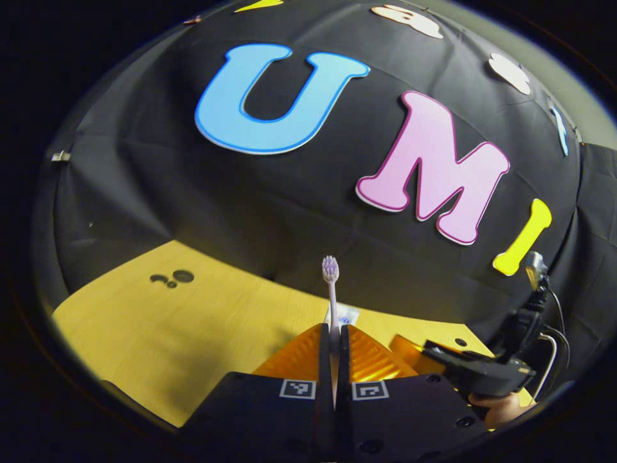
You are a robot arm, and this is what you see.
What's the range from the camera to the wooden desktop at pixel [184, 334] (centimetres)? 26.6
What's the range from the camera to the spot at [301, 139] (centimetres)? 34.7
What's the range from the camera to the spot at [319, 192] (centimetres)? 39.4
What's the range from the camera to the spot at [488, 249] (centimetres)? 40.5
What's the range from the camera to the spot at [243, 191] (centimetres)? 40.6
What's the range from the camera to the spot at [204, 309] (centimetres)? 35.1
